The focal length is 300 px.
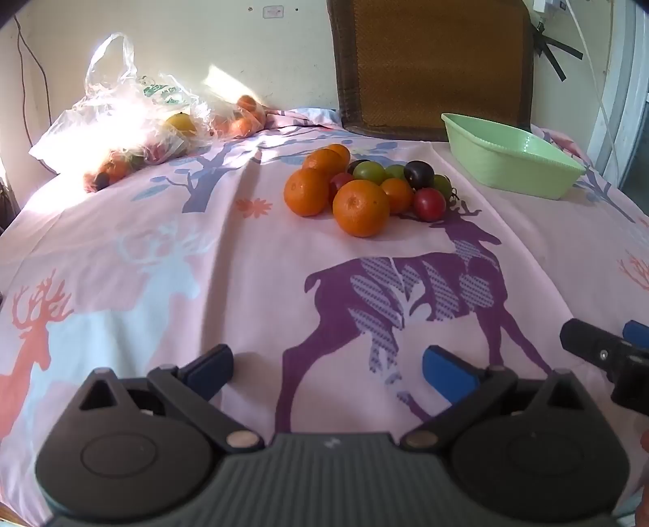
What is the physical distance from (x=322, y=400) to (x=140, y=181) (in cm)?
34.2

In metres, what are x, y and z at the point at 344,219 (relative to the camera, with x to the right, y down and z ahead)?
(0.009, -0.042, 0.210)

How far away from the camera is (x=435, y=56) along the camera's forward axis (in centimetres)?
39.6

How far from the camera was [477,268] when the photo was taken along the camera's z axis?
19.8cm

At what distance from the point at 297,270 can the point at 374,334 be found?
66mm

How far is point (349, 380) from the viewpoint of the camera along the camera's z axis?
14.4cm

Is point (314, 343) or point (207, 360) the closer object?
point (207, 360)

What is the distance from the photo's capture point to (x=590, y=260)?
216 mm

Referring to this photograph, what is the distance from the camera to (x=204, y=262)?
0.196 metres

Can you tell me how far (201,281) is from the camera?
18.4cm

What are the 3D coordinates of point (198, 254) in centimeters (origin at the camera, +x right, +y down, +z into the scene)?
(-9.7, -1.8, 20.4)

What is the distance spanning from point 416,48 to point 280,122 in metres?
0.274

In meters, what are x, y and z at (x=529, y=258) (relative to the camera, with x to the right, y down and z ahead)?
(0.160, -0.017, 0.207)

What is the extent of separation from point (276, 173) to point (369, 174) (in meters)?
0.111

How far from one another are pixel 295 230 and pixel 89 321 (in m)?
0.169

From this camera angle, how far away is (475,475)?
1.77 inches

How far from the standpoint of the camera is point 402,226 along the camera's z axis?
0.235 metres

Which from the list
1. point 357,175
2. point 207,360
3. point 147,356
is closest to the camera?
point 207,360

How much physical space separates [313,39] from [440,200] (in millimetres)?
392

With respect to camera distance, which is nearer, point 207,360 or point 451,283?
point 207,360

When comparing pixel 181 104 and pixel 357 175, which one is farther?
pixel 181 104

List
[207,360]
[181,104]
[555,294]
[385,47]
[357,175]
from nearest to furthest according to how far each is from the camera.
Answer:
[207,360] < [555,294] < [357,175] < [181,104] < [385,47]

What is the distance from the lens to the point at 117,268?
192mm
